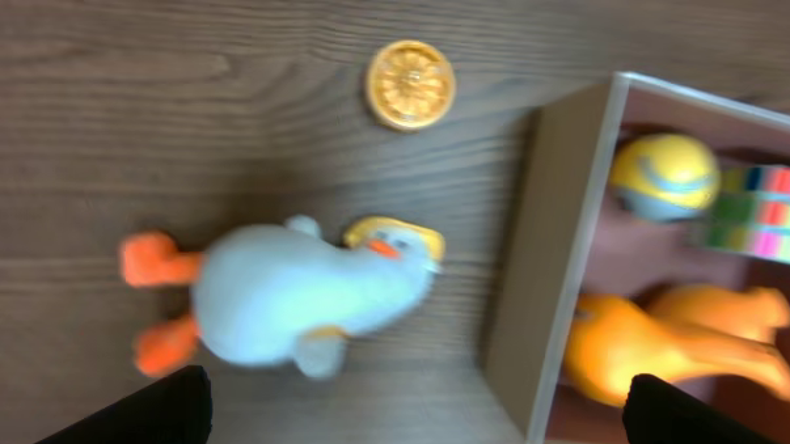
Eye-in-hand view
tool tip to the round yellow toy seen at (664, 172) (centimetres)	22.2
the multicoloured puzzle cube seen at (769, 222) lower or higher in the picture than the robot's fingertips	higher
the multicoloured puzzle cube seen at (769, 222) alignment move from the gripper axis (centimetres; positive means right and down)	(21.5, 3.4)
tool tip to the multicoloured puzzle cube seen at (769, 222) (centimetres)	27.4
